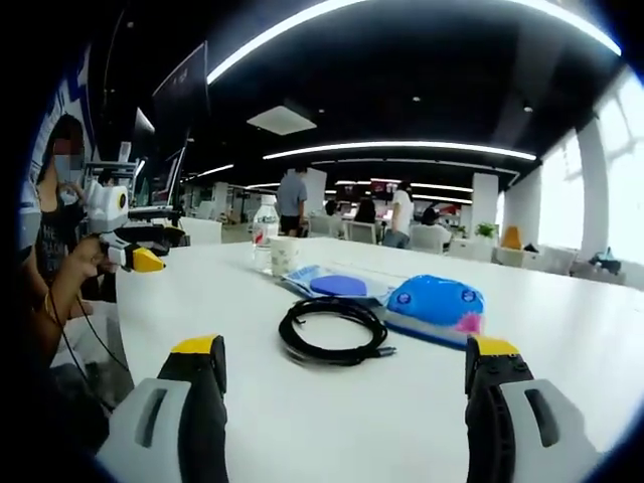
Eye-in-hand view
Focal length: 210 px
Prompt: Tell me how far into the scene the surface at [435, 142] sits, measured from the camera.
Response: Roughly 385.3 cm.

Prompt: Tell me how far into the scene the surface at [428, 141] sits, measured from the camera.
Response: Roughly 393.3 cm.

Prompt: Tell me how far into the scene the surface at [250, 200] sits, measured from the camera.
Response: Roughly 523.9 cm.

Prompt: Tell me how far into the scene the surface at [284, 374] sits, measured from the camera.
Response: Roughly 16.2 cm.

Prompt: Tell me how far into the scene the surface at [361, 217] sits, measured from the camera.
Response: Roughly 281.4 cm.

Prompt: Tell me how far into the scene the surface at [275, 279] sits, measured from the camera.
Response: Roughly 43.5 cm.

